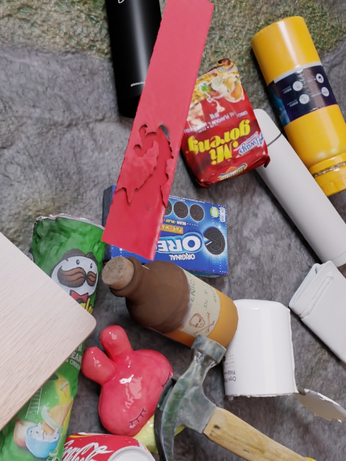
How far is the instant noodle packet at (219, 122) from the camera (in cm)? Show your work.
Endpoints: (199, 76), (238, 175)
True size ≈ 12.5 cm
Size in the image = √((238 − 199)² + (175 − 76)²) = 106 px
Focal length ≈ 590 px
Depth = focal length × true size ÷ size in the image = 590 × 12.5 ÷ 106 = 69.6 cm
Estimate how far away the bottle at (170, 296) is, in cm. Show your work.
Endpoints: (103, 267), (235, 333)
True size ≈ 14.4 cm
Size in the image = √((235 − 103)² + (333 − 267)²) = 148 px
Depth = focal length × true size ÷ size in the image = 590 × 14.4 ÷ 148 = 57.4 cm
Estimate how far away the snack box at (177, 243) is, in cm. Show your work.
Endpoints: (101, 221), (227, 243)
True size ≈ 13.9 cm
Size in the image = √((227 − 101)² + (243 − 221)²) = 128 px
Depth = focal length × true size ÷ size in the image = 590 × 13.9 ÷ 128 = 64.1 cm
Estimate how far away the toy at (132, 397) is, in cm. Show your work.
Endpoints: (110, 325), (156, 452)
True size ≈ 13.1 cm
Size in the image = √((156 − 110)² + (452 − 325)²) = 135 px
Depth = focal length × true size ÷ size in the image = 590 × 13.1 ÷ 135 = 57.3 cm
